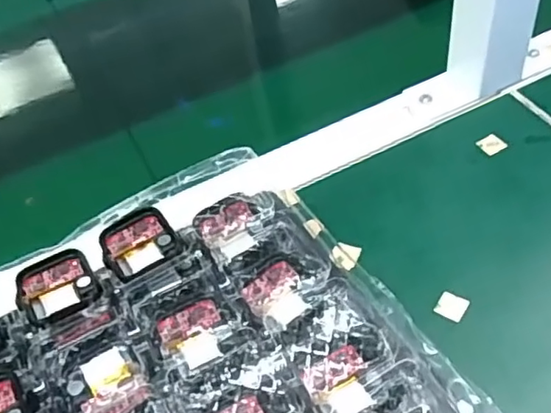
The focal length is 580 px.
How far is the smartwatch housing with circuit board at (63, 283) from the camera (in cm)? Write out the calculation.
Edges: (18, 306), (92, 270)
True size ≈ 4.3 cm
Size in pixels = √((92 − 18)² + (306 − 270)²) = 82 px
Depth = focal length × true size ÷ size in pixels = 580 × 4.3 ÷ 82 = 30.4 cm
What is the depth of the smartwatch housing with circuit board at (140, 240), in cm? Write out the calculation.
Edges: (104, 263), (169, 224)
True size ≈ 4.1 cm
Size in pixels = √((169 − 104)² + (263 − 224)²) = 76 px
Depth = focal length × true size ÷ size in pixels = 580 × 4.1 ÷ 76 = 31.3 cm
